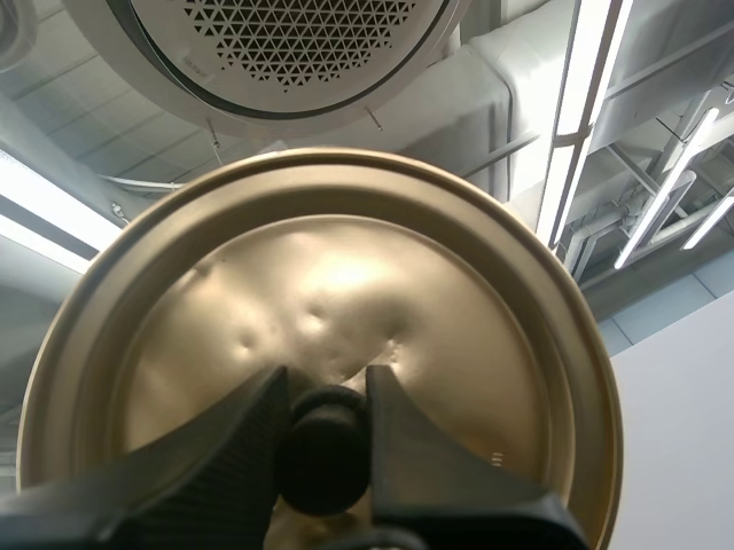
What distance separates the spot at pixel (474, 152) from the camera? Round it.
=> 1.9 m
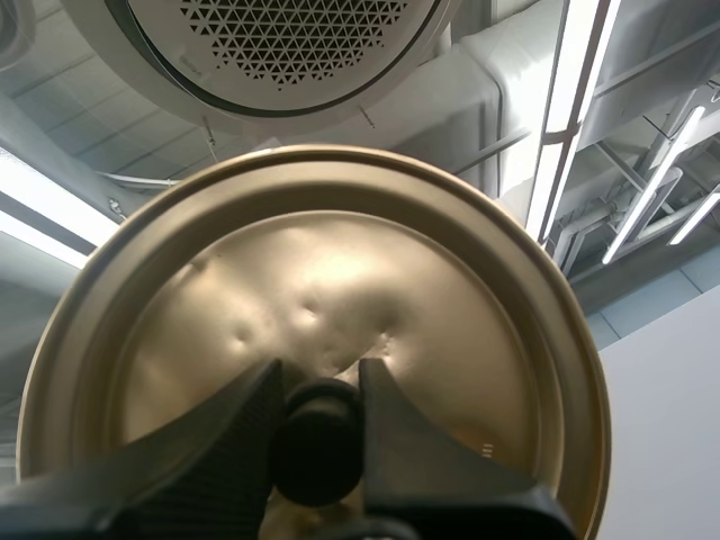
What distance separates the spot at pixel (9, 201) from the camera? Round it.
=> 1.2 m
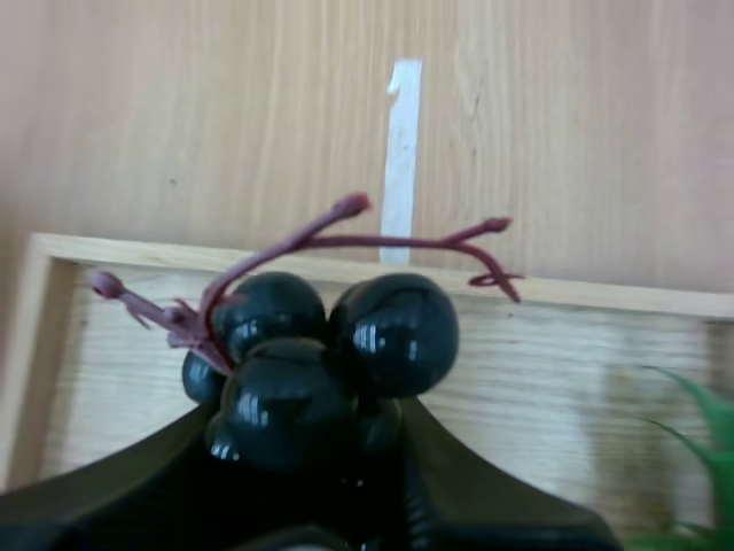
What distance separates the spot at pixel (622, 243) from the camera? Round it.
=> 0.2 m
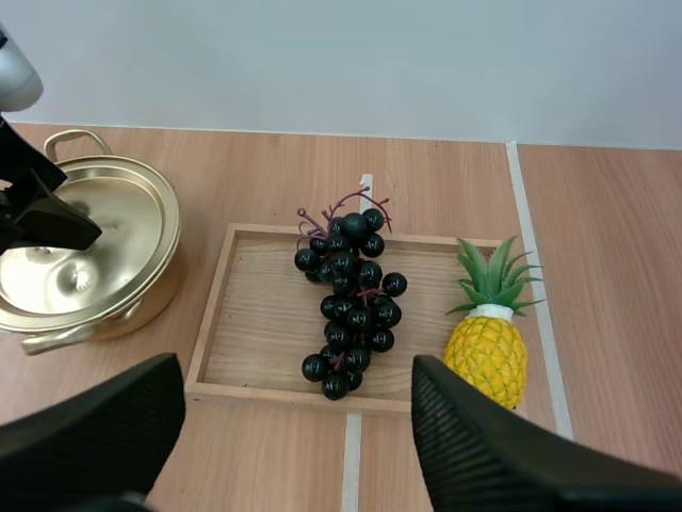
What distance separates the grapes @ (351, 304) from the camera? Round it.
=> 0.3 m
